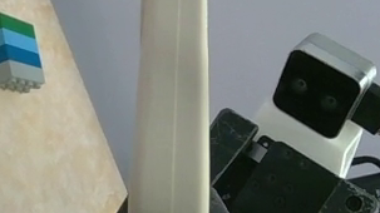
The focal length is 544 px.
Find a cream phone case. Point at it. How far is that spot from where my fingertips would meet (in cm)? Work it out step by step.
Where the fingertips would meet: at (174, 198), depth ~ 14.9 cm
Cream phone case: at (171, 115), depth ~ 9.5 cm
Forward = object depth - fingertip depth = 9.5 - 14.9 = -5.4 cm
Right of the fingertips ~ -0.1 cm
Down from the fingertips ~ -2.1 cm
Distance = sqrt(forward**2 + right**2 + down**2) = sqrt((-5.4)**2 + (-0.1)**2 + (-2.1)**2) = 5.8 cm
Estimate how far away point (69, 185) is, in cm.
69.9
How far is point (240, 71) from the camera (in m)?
0.82
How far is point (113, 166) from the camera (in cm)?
82.7
